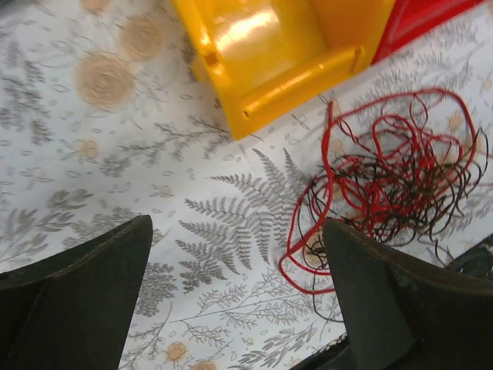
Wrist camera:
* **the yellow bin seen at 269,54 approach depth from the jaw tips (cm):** 15.4
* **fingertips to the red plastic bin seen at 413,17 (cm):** 19.8
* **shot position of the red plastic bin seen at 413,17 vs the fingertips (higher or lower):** higher
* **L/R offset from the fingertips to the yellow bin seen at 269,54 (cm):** 2.4 right
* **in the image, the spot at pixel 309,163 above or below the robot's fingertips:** above
